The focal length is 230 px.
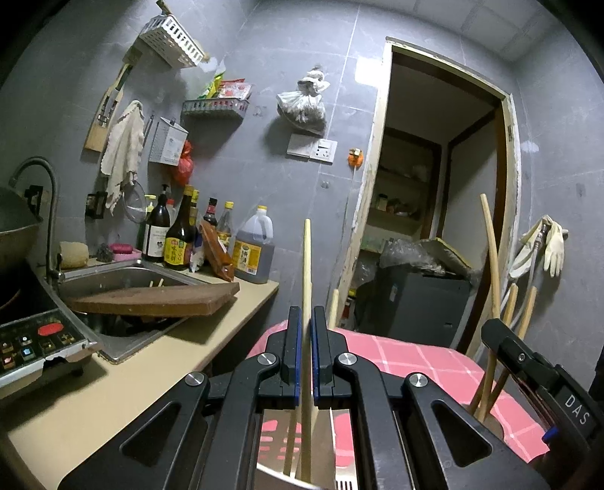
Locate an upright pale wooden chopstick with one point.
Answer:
(307, 271)

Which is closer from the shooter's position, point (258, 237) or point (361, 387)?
point (361, 387)

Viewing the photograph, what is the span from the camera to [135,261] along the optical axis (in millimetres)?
596

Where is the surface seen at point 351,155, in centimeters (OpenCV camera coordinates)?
(16.9, -35.1, 75.2)

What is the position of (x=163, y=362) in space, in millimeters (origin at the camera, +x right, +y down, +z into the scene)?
(-190, 147, 249)

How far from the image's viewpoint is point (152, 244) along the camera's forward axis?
0.64m

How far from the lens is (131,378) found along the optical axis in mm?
190

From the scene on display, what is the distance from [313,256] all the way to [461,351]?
0.88 m

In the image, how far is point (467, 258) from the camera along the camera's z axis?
1253mm

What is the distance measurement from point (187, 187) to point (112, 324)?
49.7cm

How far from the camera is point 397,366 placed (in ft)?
1.18

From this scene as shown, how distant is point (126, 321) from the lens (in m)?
0.30

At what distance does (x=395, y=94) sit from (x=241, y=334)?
1954 mm

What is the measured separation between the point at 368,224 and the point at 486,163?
1.19 m

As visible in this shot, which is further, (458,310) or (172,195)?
(458,310)

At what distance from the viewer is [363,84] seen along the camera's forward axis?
2.404 ft

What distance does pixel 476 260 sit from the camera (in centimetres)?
115.9

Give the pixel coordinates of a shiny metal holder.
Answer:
(279, 464)
